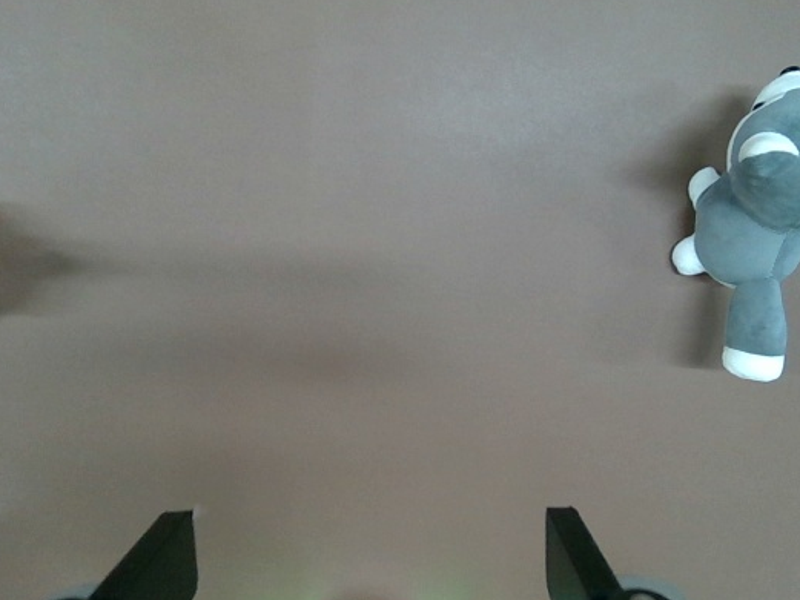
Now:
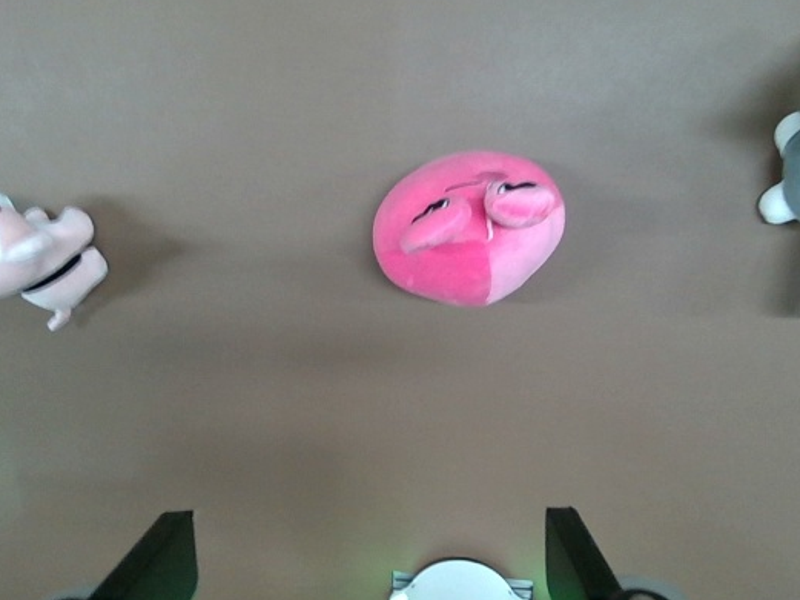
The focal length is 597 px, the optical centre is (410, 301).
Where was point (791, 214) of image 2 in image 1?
[701, 266]
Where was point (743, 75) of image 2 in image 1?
[660, 127]
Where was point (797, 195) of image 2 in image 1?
[707, 249]
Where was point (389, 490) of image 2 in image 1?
[288, 533]
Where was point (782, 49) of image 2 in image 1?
[697, 105]
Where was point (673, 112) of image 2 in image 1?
[592, 158]
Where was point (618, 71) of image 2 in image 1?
[539, 112]
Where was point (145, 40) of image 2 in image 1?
[39, 36]
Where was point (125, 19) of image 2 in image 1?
[16, 10]
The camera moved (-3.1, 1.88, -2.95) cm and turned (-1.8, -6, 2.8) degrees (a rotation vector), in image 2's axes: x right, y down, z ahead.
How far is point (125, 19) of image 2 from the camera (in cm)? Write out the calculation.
Match in image 1: (16, 10)
Lens distortion: small
Without the rotation = (16, 10) rotated by (1.8, 6, -2.8) degrees = (82, 23)
Shift in x = 82 - 125 = -43 px
Pixels from centre = 82 - 410 = -328 px
Depth = (focal length * move right - pixels from centre * move ahead) / shift = (597 * (-3.1) - (-328) * (-2.95)) / (-43) = (-1850.7 - 967.6) / (-43) = -2818.3 / (-43) = 65.5 cm
